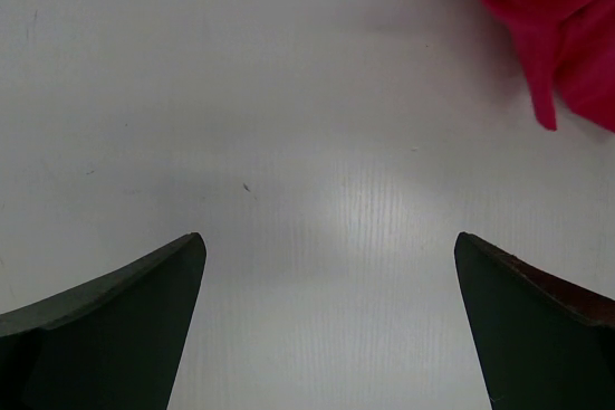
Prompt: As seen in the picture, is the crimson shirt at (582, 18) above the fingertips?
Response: Yes.

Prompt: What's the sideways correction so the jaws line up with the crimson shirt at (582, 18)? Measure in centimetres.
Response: Looks like 17.5 cm to the right.

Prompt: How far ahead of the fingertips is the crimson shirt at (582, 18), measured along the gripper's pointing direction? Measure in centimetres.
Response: Approximately 20.3 cm.

